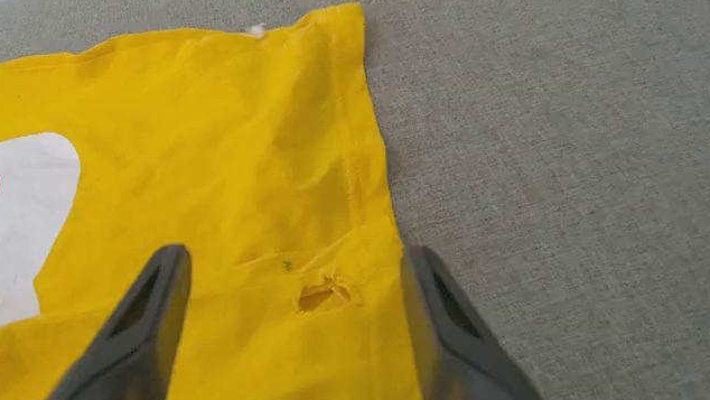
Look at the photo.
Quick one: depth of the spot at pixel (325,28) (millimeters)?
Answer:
It's about 265mm away.
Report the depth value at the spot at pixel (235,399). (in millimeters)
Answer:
Maybe 172mm.
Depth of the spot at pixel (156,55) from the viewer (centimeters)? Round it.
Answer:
Around 27cm.
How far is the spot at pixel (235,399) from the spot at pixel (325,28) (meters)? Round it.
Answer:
It's about 0.17m.
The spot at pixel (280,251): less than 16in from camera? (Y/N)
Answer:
Y
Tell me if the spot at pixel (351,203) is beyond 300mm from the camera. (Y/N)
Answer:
N
